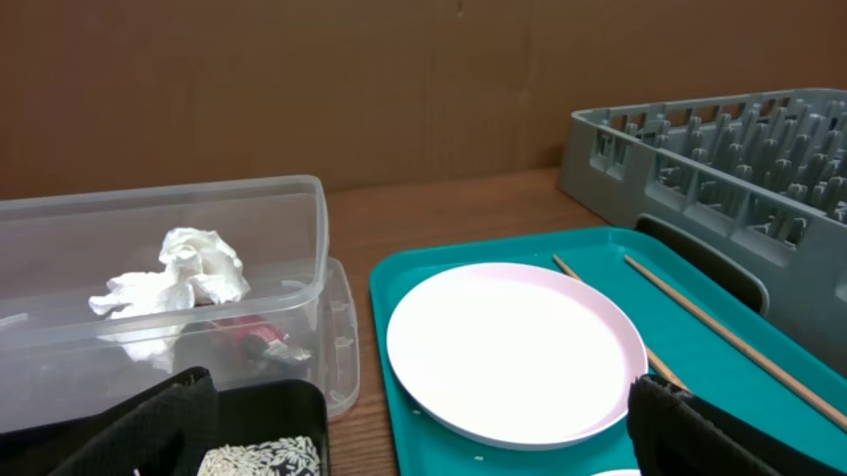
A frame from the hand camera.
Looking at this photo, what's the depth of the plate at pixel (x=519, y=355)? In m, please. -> The camera is 0.325 m from the plate at pixel (x=519, y=355).
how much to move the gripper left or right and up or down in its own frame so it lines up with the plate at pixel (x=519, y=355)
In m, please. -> In the gripper's own frame, pointing the fingers straight at the plate at pixel (x=519, y=355) calls for a shift of 0.071 m right and 0.150 m down.
